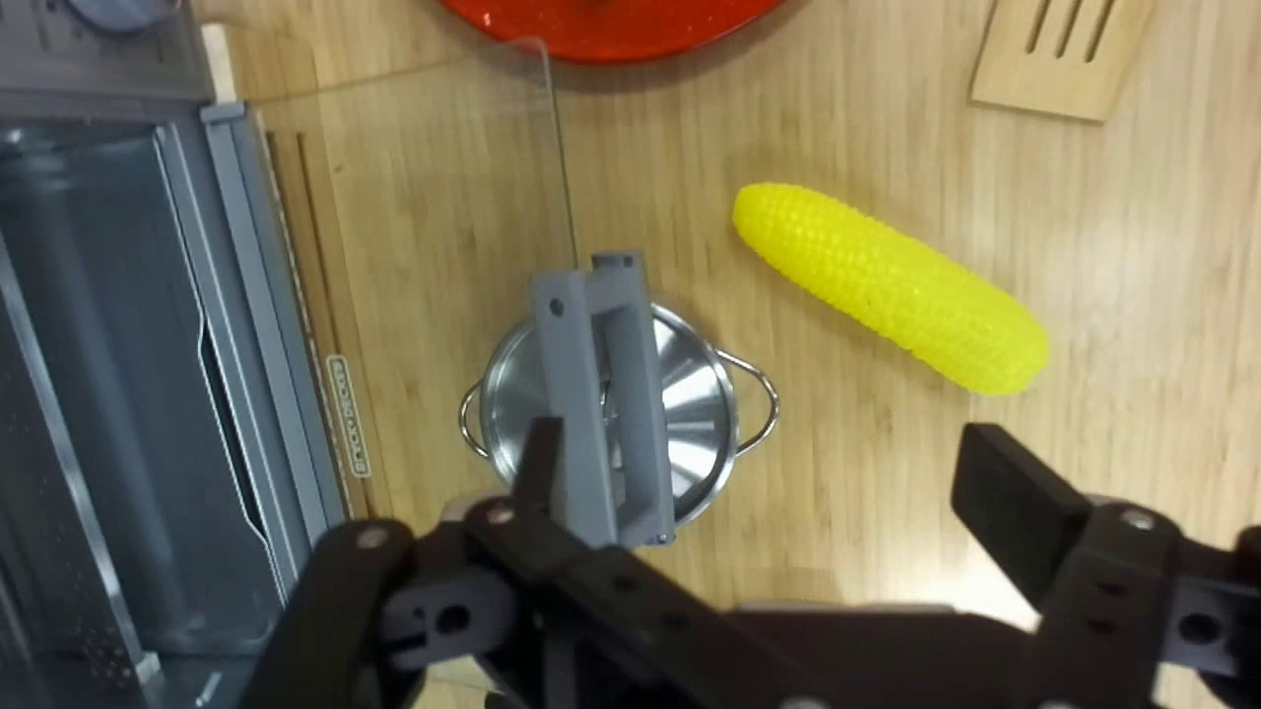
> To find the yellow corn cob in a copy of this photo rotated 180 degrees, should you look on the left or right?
left
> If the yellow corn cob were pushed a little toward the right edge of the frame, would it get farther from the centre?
yes
